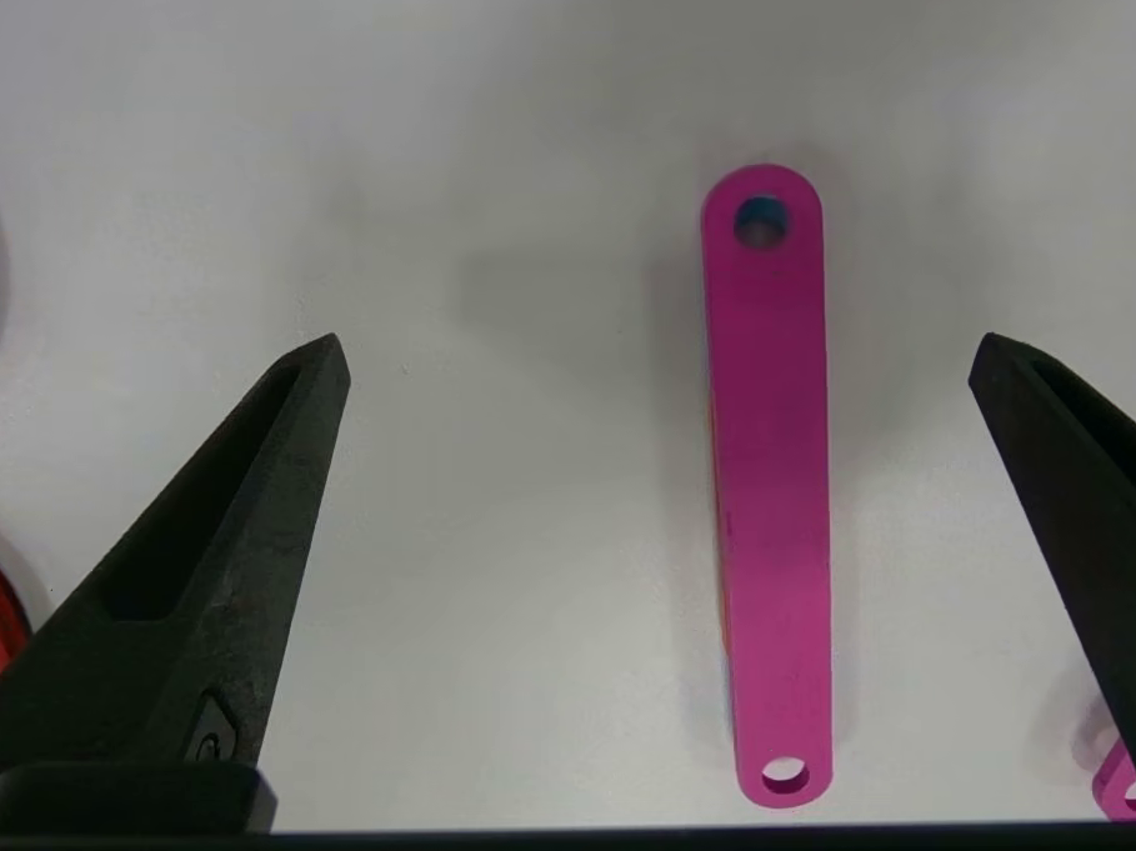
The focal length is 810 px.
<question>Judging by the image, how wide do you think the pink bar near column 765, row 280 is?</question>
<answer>From the image, the width of the pink bar near column 765, row 280 is estimated at 0.8 inches.</answer>
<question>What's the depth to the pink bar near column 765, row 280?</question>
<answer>The distance between the lens and the pink bar near column 765, row 280 is 5.3 inches.</answer>
